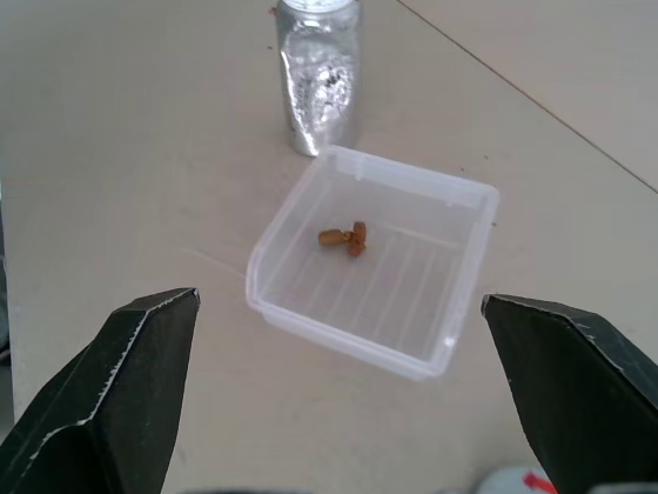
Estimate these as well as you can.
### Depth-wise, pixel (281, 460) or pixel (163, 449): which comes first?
Pixel (163, 449)

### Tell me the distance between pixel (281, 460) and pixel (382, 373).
0.065 metres

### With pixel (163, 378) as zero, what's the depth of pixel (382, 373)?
0.158 metres

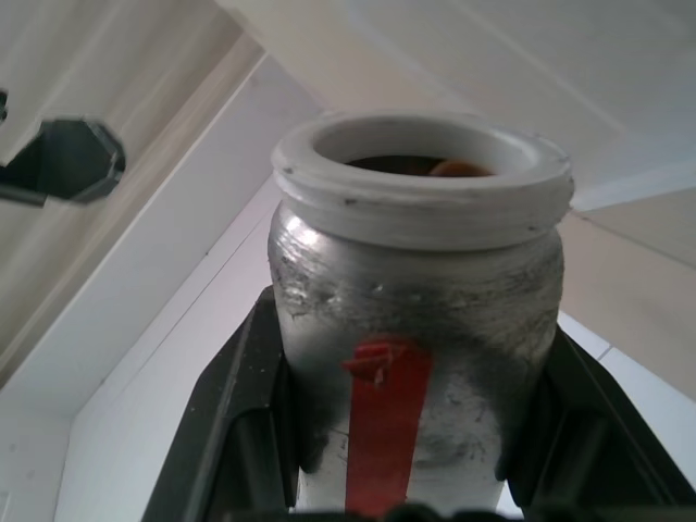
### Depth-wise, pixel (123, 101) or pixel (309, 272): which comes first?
Pixel (309, 272)

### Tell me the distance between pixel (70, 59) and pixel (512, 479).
1.101 metres

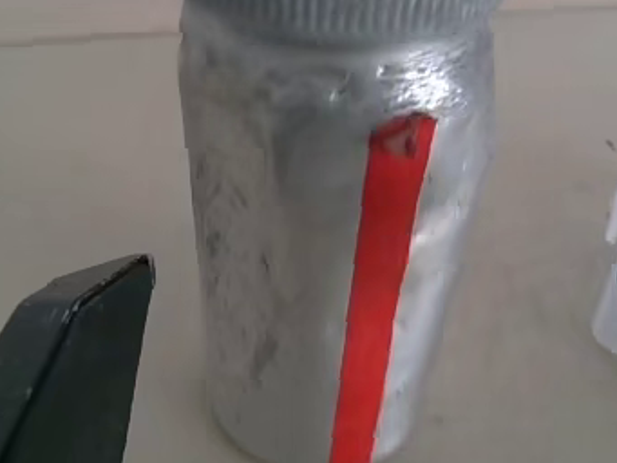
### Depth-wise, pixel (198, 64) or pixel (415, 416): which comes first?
Pixel (198, 64)

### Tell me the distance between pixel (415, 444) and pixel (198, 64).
0.098 metres

